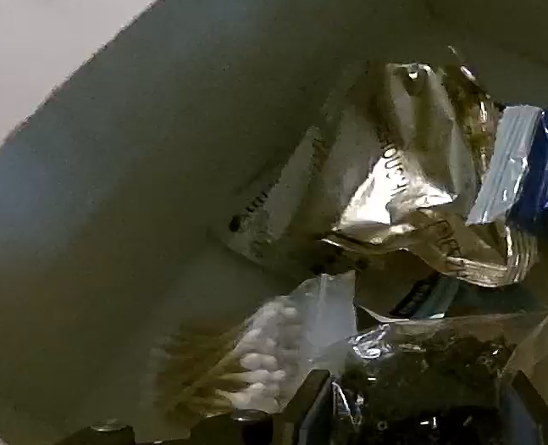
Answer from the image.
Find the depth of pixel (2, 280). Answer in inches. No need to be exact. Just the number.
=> 8
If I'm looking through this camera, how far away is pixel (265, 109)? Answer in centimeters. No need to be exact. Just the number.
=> 26
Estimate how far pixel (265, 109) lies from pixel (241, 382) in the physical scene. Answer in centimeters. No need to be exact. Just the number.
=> 12
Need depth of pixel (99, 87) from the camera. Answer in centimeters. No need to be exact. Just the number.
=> 20
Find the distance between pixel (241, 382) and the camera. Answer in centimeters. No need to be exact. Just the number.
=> 19
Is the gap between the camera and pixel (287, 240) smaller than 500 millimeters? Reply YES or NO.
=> YES
